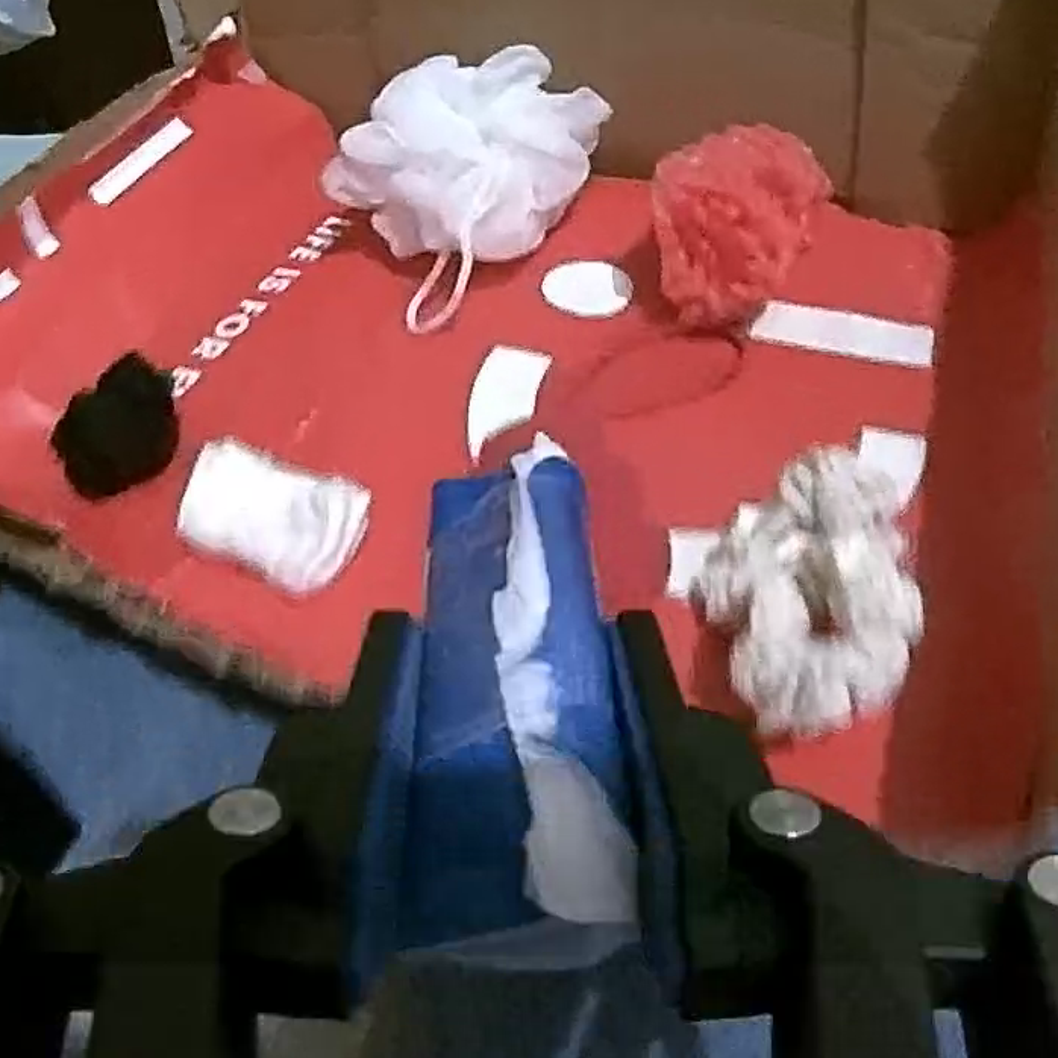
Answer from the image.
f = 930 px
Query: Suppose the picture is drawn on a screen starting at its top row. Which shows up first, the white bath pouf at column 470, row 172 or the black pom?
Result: the white bath pouf
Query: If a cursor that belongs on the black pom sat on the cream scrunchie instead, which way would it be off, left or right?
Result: right
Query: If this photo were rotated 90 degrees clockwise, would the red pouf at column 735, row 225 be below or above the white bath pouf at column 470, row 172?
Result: below
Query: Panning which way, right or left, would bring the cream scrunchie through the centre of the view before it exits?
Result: right
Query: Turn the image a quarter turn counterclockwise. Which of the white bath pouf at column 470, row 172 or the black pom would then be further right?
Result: the black pom
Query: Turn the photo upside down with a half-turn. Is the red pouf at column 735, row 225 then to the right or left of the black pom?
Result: left
